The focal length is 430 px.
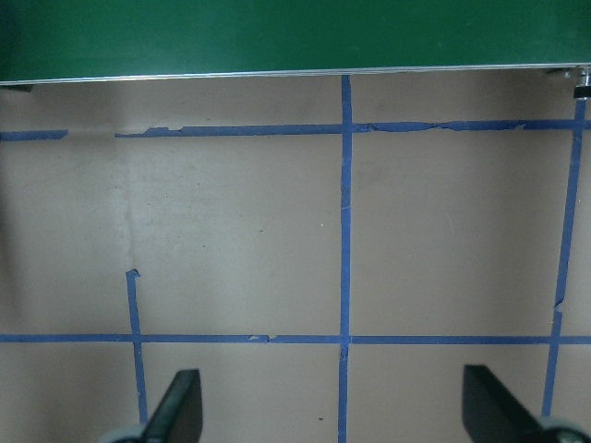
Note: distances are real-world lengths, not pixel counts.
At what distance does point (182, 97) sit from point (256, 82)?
80mm

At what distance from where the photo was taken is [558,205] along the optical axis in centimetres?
45.6

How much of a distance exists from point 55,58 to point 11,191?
18.3cm

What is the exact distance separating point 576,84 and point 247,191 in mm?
341

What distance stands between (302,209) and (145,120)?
19.4 centimetres

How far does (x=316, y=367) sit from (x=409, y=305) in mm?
132

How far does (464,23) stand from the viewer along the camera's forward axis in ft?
1.198

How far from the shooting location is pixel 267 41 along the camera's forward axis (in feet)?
1.219

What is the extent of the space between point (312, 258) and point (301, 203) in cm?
6.4

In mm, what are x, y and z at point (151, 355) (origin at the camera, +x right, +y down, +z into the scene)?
(-177, 162, 512)

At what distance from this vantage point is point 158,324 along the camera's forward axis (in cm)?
50.3

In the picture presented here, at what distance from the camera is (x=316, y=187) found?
1.523ft

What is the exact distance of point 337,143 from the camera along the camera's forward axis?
1.490 ft

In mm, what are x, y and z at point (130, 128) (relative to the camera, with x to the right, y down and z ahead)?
(-182, -100, 461)

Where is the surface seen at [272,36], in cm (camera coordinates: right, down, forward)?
(-2.3, -16.0, 37.1)

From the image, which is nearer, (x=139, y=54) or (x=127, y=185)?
(x=139, y=54)

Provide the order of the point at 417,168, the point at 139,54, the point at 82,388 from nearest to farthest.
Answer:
1. the point at 139,54
2. the point at 417,168
3. the point at 82,388

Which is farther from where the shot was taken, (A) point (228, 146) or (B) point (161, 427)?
(A) point (228, 146)

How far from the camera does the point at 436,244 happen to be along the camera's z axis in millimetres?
470

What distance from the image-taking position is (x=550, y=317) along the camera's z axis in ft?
1.576

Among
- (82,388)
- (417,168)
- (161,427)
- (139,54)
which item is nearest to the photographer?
(161,427)

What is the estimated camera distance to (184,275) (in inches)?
19.31
